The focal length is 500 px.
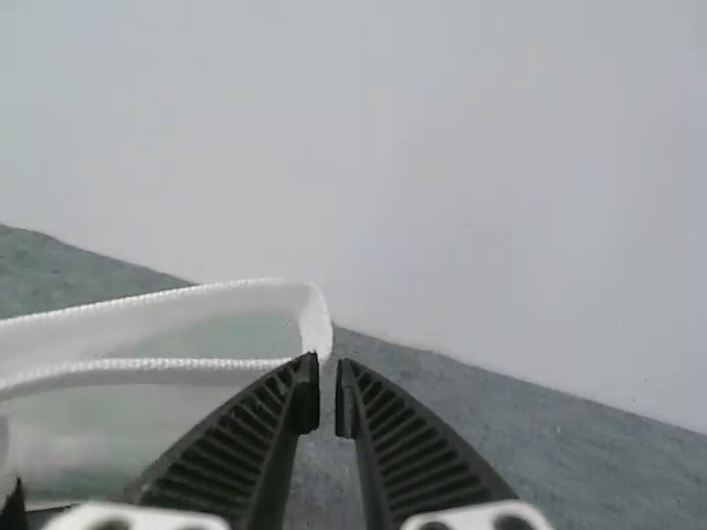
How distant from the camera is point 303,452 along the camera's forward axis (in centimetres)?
32.4

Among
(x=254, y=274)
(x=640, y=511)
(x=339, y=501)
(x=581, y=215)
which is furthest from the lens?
(x=254, y=274)

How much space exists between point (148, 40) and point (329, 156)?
18.2cm

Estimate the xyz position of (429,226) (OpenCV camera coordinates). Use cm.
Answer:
(5.8, -3.5, 45.4)

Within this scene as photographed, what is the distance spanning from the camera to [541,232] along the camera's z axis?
43.7 cm

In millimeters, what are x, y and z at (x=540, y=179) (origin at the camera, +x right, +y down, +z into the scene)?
(148, -73, 421)

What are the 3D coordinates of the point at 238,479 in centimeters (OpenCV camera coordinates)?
(-2.2, 3.7, 8.6)

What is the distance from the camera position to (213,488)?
8.3cm

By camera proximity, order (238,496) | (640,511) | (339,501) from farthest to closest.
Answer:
(640,511) > (339,501) > (238,496)

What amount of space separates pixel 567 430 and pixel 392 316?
18.0cm

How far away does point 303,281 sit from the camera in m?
0.49

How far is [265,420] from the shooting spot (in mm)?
103

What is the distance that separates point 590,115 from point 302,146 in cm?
24.0

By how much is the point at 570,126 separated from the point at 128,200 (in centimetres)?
40.3

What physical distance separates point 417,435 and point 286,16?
0.40 metres

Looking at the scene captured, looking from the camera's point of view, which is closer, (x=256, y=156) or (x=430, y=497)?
(x=430, y=497)

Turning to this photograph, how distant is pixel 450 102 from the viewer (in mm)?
412

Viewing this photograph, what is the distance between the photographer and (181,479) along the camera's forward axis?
83mm

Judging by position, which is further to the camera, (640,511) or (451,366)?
(451,366)

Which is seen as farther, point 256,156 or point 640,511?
point 256,156

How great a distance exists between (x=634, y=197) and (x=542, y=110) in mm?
104

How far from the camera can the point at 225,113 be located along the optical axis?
1.451ft

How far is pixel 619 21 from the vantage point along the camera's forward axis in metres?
0.37
